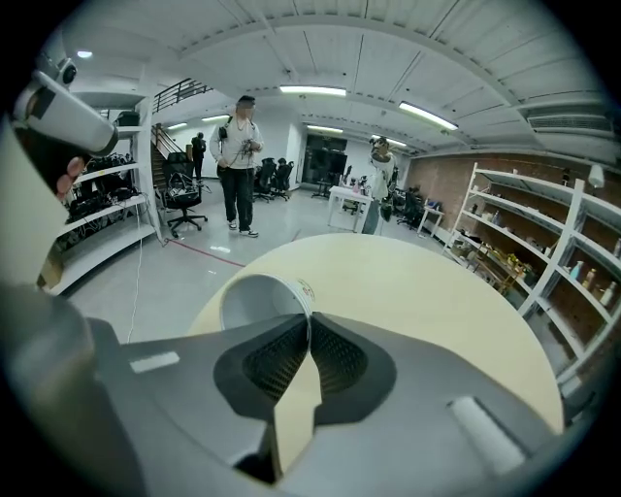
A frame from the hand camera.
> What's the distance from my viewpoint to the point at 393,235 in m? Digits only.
2.99
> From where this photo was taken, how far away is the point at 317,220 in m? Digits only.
3.02
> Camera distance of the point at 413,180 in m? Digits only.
4.98
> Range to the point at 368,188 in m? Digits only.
1.92
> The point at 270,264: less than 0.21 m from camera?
Nope.
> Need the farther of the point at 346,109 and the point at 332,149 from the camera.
point at 332,149
